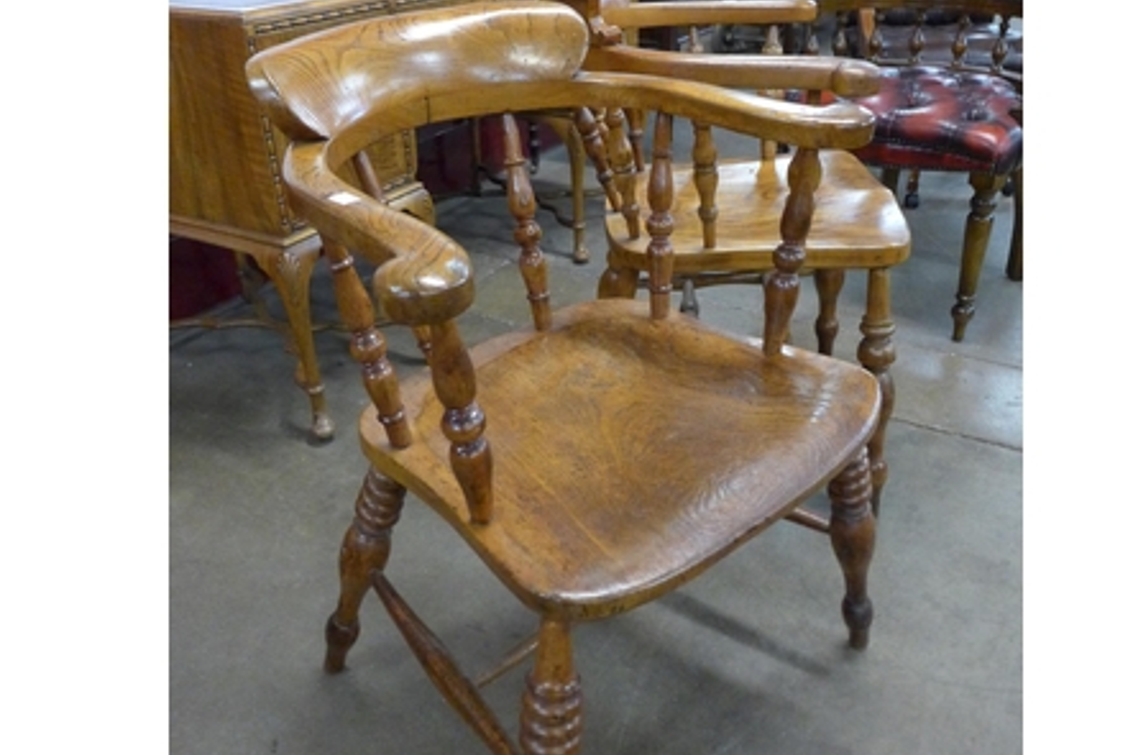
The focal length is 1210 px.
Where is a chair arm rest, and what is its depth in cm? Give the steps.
Location: (732, 108)
Opposite edges: (576, 83), (873, 134)
Size in the image = √((873 − 576)² + (134 − 83)²) = 301 px
True size ≈ 29.3 cm
Depth = focal length × true size ÷ size in the image = 1210 × 29.3 ÷ 301 = 117.8 cm
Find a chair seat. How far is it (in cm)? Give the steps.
Location: (622, 474)
Opposite edges: (387, 474), (878, 408)
Size in the image = √((878 − 387)² + (474 − 408)²) = 495 px
True size ≈ 47.8 cm
Depth = focal length × true size ÷ size in the image = 1210 × 47.8 ÷ 495 = 116.8 cm
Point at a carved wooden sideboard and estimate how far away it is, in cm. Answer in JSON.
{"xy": [241, 129], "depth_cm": 176.4}
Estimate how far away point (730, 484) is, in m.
1.119
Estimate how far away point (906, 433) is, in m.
1.940
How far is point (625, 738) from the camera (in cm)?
139.8
